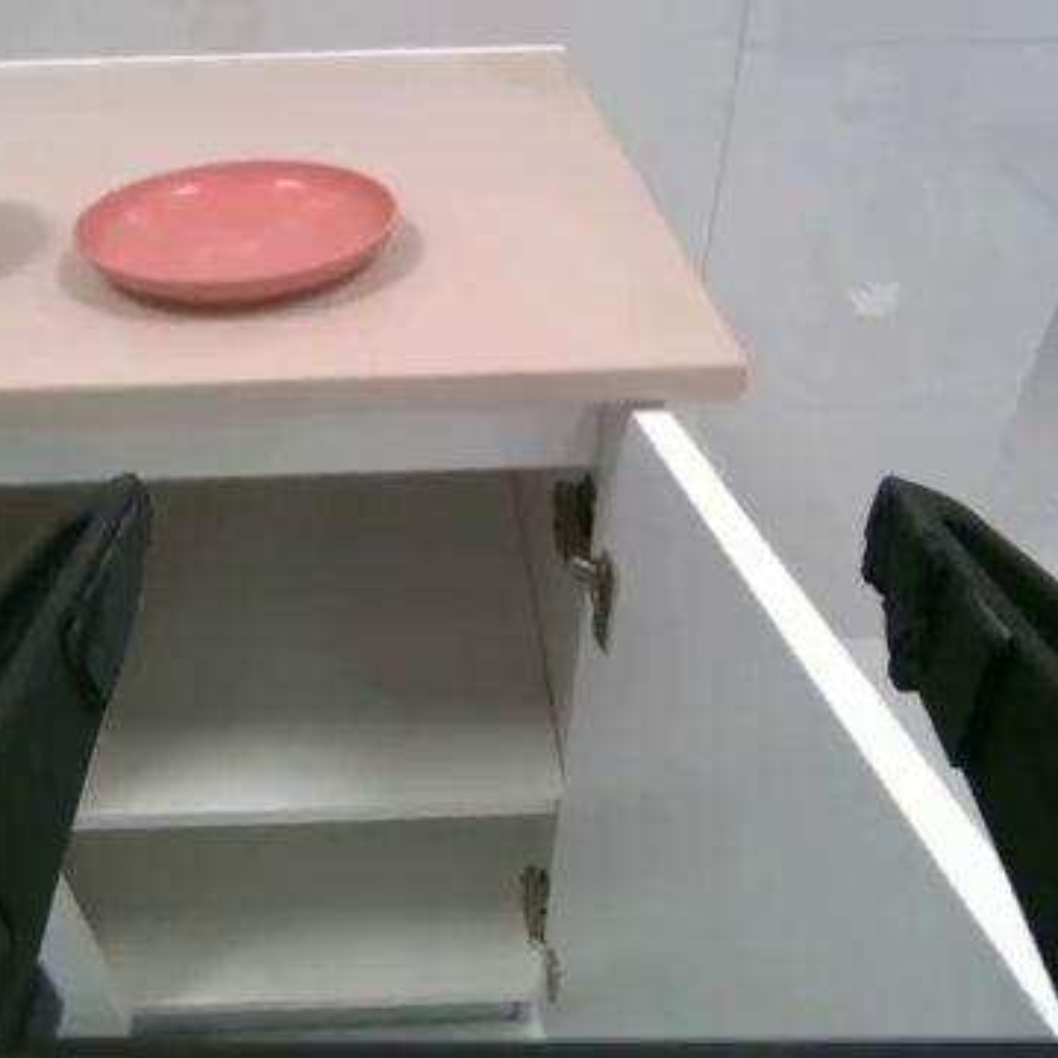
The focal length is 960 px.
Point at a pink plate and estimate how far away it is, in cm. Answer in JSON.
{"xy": [233, 233], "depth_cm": 53.4}
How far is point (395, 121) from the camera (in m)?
0.70
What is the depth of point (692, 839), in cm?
41.9
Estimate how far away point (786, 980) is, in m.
0.35
